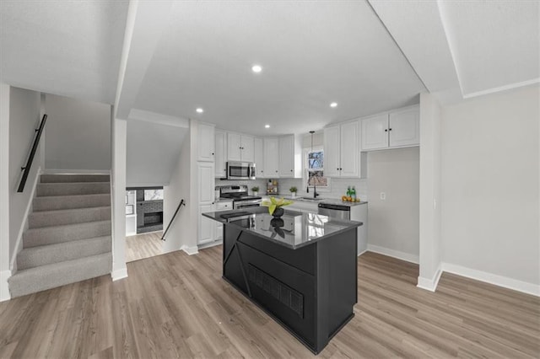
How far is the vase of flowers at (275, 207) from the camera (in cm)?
242.4
